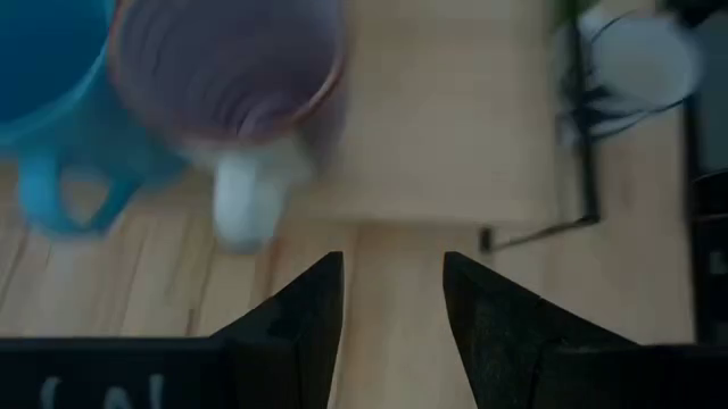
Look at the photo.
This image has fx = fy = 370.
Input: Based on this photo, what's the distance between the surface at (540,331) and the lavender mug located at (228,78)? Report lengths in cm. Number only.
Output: 17.0
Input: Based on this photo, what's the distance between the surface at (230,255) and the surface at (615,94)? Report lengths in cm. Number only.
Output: 36.2
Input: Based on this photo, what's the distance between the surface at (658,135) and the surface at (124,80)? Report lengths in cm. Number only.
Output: 48.0
